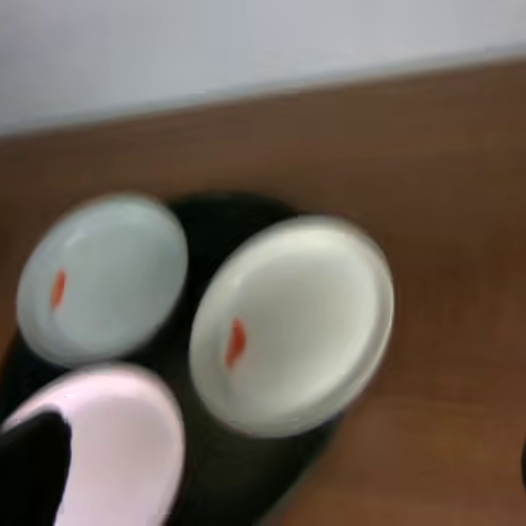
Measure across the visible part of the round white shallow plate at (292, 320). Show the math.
True size ≈ 19.3 cm
Edge pixels: (241, 430), (345, 222)
Size in pixels = √((345 - 241)² + (430 - 222)²) = 233 px
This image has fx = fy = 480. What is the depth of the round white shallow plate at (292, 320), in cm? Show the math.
Depth = focal length · true size / size in pixels = 480 · 19.3 / 233 = 39.8 cm
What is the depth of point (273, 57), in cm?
60.8
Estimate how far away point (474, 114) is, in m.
0.519
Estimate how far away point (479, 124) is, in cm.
50.7
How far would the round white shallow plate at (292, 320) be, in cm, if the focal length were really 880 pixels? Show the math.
Depth = focal length · true size / size in pixels = 880 · 19.3 / 233 = 72.9 cm
